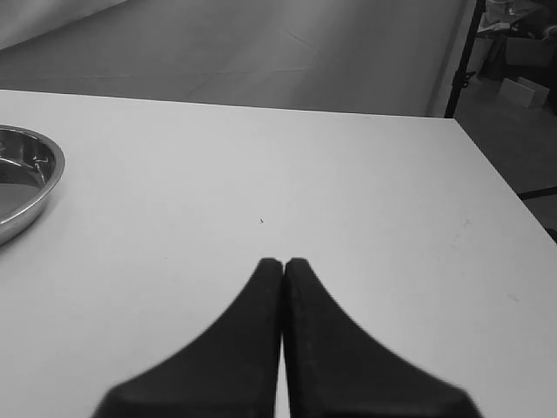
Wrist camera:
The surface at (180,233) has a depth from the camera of 15.8 inches.
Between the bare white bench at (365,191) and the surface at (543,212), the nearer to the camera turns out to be the bare white bench at (365,191).
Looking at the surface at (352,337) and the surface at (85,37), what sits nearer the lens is the surface at (352,337).
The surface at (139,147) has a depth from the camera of 20.7 inches.
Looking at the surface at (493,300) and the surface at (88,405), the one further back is the surface at (493,300).
